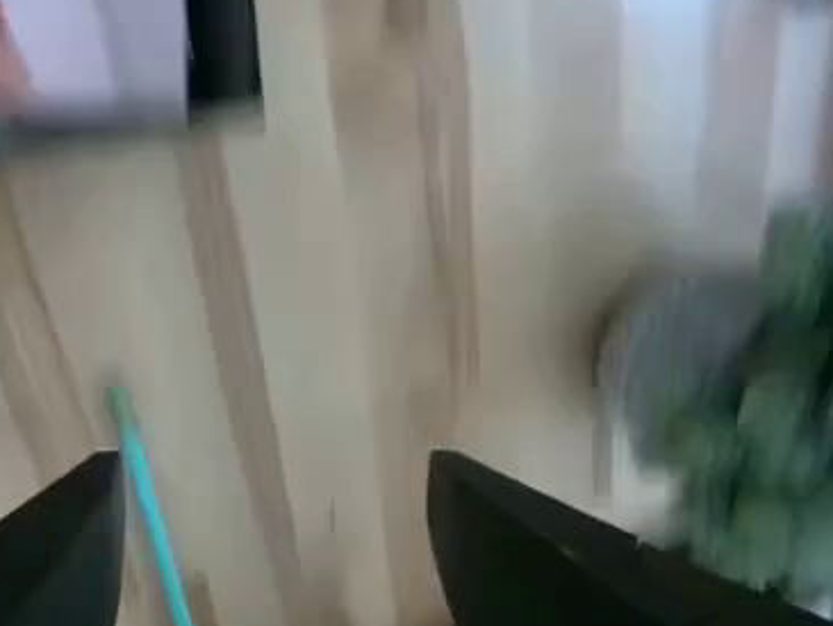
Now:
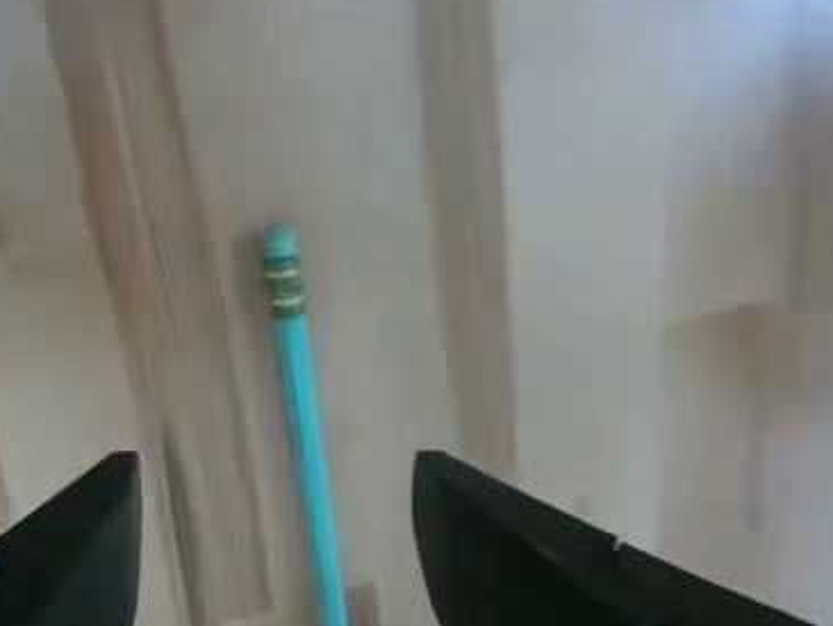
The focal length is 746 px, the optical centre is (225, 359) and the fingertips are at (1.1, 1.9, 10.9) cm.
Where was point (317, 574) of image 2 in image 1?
[164, 572]
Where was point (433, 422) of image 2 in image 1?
[230, 477]
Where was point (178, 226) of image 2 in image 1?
[56, 391]
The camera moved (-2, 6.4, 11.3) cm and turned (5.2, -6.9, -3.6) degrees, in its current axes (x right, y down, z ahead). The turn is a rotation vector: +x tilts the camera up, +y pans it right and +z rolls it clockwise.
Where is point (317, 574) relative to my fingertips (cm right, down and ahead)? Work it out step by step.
Match in image 1: (164, 572)
Lens distortion: small
Without the rotation = (164, 572) rotated by (-5.2, 6.9, 3.6) degrees = (238, 645)
Parallax in x = 238 - 317 = -79 px
Pixels from centre = 238 - 225 = 13 px
Depth = (focal length * move right - pixels from centre * move ahead) / parallax = (746 * (-2) - 13 * 11.3) / (-79) = (-1492 - 146.9) / (-79) = -1638.9 / (-79) = 20.7 cm
Right of the camera = (x - centre x) * depth / focal length = (317 - 225) * 20.7 / 746 = 2.6 cm
Down from the camera = (y - centre y) * depth / focal length = (574 - 359) * 20.7 / 746 = 6.0 cm
Offset = (right, down, depth) - fingertips = (2.6, 6.0, 20.7) - (1.1, 1.9, 10.9) = (1.5, 4.1, 9.8) cm
Between the fingers? no
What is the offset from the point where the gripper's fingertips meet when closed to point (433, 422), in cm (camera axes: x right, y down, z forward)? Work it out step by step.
Match in image 1: (230, 477)
Lens distortion: small
Without the rotation = (230, 477) rotated by (-5.2, 6.9, 3.6) degrees = (311, 552)
Parallax in y = 552 - 422 = 130 px
Pixels from centre = 552 - 359 = 193 px
Depth = (focal length * move down - pixels from centre * move ahead) / parallax = (746 * 6.4 - 193 * 11.3) / 130 = (4774.4 - 2180.9) / 130 = 2593.5 / 130 = 19.9 cm
Right of the camera = (x - centre x) * depth / focal length = (433 - 225) * 19.9 / 746 = 5.5 cm
Down from the camera = (y - centre y) * depth / focal length = (422 - 359) * 19.9 / 746 = 1.7 cm
Offset = (right, down, depth) - fingertips = (5.5, 1.7, 19.9) - (1.1, 1.9, 10.9) = (4.4, -0.2, 9.0) cm
Between the fingers? no
